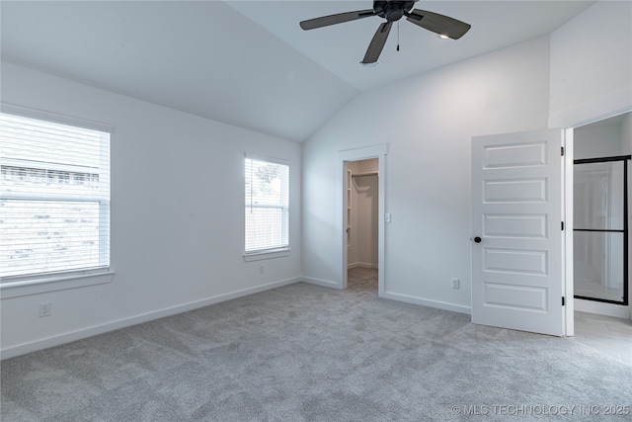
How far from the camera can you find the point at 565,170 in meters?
3.06

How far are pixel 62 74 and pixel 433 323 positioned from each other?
4594 mm

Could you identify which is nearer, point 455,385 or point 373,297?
point 455,385

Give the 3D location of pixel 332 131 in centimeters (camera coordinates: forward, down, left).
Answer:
(512, -135, -28)

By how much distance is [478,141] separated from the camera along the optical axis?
11.3 feet

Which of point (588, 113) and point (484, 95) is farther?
point (484, 95)

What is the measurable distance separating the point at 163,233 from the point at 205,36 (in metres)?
2.26

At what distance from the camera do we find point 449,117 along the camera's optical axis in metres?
3.89

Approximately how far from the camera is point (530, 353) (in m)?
2.70

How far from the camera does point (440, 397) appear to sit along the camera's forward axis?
2.05 m

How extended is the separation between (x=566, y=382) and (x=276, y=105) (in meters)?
4.29

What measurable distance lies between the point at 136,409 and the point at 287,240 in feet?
11.7

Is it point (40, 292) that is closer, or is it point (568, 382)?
point (568, 382)

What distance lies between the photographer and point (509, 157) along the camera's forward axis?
328 cm

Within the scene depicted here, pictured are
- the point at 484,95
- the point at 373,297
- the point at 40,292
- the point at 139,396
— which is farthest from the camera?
the point at 373,297

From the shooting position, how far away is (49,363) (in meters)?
2.53

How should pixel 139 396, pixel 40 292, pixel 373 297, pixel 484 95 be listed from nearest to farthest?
pixel 139 396 < pixel 40 292 < pixel 484 95 < pixel 373 297

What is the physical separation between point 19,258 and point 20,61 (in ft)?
5.70

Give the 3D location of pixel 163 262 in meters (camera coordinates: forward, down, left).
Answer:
(3.66, 0.63, 1.86)

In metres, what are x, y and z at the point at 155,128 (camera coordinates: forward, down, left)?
(3.58, -0.98, 1.92)

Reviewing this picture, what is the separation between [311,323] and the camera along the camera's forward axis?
3418mm

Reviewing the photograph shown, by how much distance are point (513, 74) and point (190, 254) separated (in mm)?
4510

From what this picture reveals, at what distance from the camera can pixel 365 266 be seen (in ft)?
22.9
